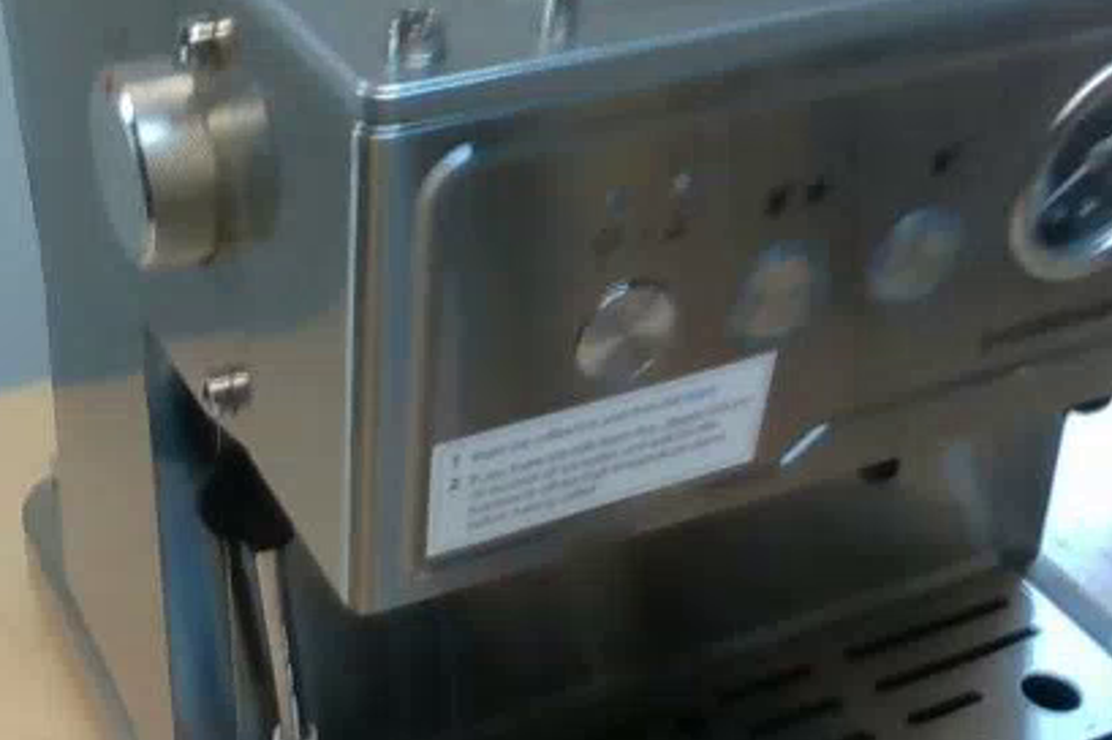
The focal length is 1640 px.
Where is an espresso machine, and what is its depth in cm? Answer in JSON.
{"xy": [594, 289], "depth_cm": 26.9}
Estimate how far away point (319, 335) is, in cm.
27.6
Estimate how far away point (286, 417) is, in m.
0.303
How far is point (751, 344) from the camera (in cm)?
29.3
